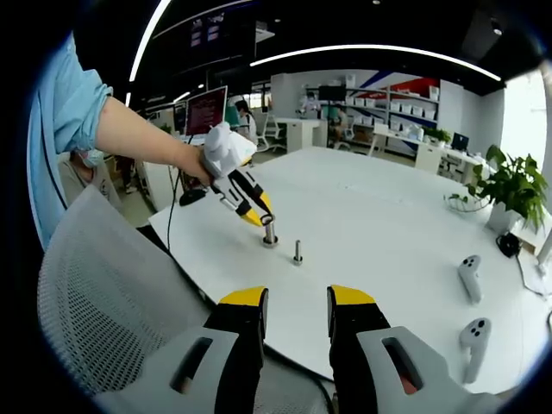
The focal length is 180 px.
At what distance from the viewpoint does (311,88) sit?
5.085 m

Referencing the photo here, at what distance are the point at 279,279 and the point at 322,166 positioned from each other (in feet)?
2.259

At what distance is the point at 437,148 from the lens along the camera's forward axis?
2.006 meters

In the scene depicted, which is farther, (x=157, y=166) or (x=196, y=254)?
(x=157, y=166)

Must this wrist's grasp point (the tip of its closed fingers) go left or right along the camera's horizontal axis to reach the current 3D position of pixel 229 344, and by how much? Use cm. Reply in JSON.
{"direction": "left", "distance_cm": 3.5}

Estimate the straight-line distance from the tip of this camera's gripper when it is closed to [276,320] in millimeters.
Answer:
183

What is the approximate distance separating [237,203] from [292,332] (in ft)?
0.788

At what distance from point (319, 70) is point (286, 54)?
4.486 feet

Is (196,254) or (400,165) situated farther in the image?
(400,165)

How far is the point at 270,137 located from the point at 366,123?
2848 millimetres

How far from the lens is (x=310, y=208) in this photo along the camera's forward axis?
0.553 metres

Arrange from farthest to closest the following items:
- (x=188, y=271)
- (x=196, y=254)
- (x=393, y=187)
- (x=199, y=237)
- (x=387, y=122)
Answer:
(x=387, y=122) → (x=393, y=187) → (x=199, y=237) → (x=196, y=254) → (x=188, y=271)

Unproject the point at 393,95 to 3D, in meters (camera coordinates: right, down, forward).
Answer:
(2.895, -3.130, 3.865)

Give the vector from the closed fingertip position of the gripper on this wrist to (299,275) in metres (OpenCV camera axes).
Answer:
(0.005, 0.080, 0.209)

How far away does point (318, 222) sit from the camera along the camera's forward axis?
487 millimetres

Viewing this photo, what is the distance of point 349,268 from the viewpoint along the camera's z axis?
34.5cm

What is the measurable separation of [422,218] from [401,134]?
111.24 inches

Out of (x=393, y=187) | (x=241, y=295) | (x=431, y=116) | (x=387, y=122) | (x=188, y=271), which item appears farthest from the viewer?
(x=387, y=122)

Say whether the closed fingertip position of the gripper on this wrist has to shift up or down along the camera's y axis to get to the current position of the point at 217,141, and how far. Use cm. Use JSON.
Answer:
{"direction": "up", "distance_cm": 14.7}

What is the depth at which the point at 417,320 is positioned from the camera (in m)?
0.216

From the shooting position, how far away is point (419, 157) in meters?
2.227

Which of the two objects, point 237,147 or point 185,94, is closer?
point 237,147

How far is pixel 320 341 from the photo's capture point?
0.218 metres

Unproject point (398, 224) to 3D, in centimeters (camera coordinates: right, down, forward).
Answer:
(31.1, 5.5, 46.6)

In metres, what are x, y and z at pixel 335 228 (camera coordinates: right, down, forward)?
(0.116, 0.060, 0.463)

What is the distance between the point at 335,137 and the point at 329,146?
0.913ft

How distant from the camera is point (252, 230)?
0.463 metres
